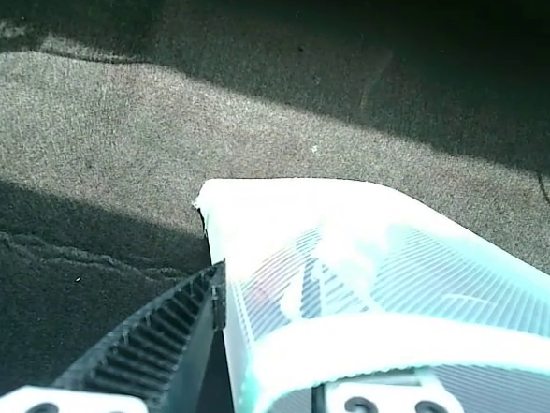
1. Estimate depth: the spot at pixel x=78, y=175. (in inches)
Roughly 10.7in from the viewpoint.
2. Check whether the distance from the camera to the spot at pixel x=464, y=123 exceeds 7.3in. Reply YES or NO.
YES
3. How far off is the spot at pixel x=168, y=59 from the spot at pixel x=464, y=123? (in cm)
Around 20.0cm, point to point.
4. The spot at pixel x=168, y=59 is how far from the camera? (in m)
I'd estimate 0.280m.
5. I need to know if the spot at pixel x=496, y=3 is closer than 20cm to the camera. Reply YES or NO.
NO
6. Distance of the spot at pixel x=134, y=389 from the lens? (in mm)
The spot at pixel x=134, y=389 sits about 85mm away.
